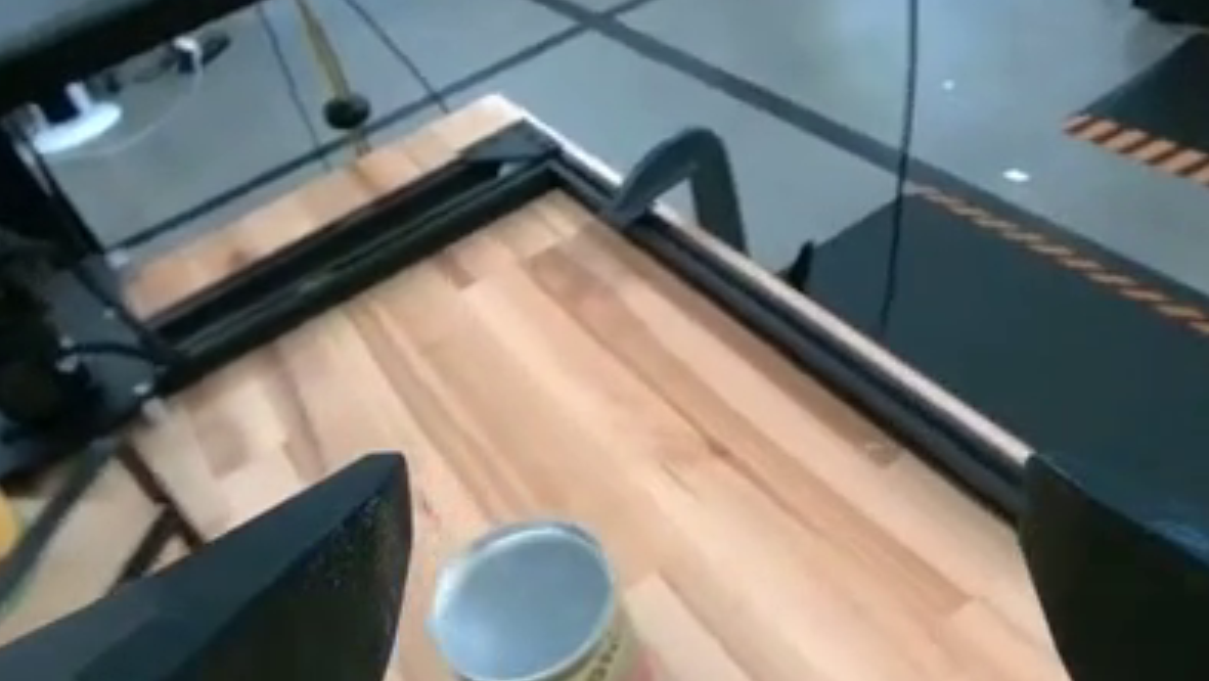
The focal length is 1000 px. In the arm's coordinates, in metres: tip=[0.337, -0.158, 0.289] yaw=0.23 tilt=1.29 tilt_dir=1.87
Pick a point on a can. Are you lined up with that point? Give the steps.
Can: pixel (553, 651)
Spot straight below the gripper: below the picture
Offset right in the picture ≈ -0.082 m
Offset up in the picture ≈ 0.124 m
Picture right, in the arm's axes = (cos(yaw), sin(yaw)) = (cos(0.23), sin(0.23)) = (0.974, 0.228)
Picture up, in the arm's axes = (-sin(yaw), cos(yaw)) = (-0.228, 0.974)
Move = offset right × picture right + offset up × picture up = -0.082 × (0.974, 0.228) + 0.124 × (-0.228, 0.974) = (-0.108, 0.102) m
Goal = tip + move = (0.337, -0.158) + (-0.108, 0.102) = (0.229, -0.056) m
Distance to move = √((-0.108)² + 0.102²) = 0.149 m
Lined up (within 0.02 m)? 0.149 ≥ 0.02, so no
